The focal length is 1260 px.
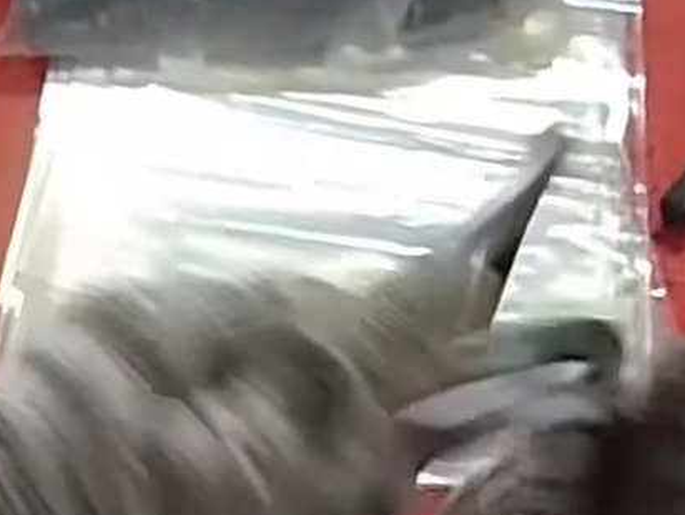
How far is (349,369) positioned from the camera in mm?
184

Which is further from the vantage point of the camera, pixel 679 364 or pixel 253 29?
pixel 253 29

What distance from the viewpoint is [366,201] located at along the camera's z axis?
1.875ft

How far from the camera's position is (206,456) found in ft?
0.568

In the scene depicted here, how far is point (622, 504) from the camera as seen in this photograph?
237mm

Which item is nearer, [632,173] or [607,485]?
[607,485]

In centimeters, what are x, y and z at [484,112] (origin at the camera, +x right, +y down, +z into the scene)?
(6.9, -7.1, 62.0)

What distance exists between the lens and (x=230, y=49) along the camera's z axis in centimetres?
60.7

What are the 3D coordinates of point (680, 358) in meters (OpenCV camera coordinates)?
(0.061, 0.018, 0.234)

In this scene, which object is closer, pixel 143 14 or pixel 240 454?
pixel 240 454

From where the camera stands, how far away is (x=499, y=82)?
24.98 inches

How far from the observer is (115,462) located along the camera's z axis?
17.1 cm

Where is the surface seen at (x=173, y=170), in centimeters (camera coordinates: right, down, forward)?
(-7.6, -3.9, 56.0)

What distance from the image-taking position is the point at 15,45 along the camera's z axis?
0.593 meters

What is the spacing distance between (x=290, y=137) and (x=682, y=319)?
19.4 cm

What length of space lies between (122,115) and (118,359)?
16.14 inches

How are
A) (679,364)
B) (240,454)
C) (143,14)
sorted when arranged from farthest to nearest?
(143,14)
(679,364)
(240,454)

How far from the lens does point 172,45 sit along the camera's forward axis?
1.962 feet

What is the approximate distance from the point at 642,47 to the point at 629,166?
2.95 inches

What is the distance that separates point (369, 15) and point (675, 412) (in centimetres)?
40.1

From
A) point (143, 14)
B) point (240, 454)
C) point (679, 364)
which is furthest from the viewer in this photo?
point (143, 14)

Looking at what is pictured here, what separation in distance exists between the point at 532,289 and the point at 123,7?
22.9 cm

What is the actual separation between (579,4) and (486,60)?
0.062m
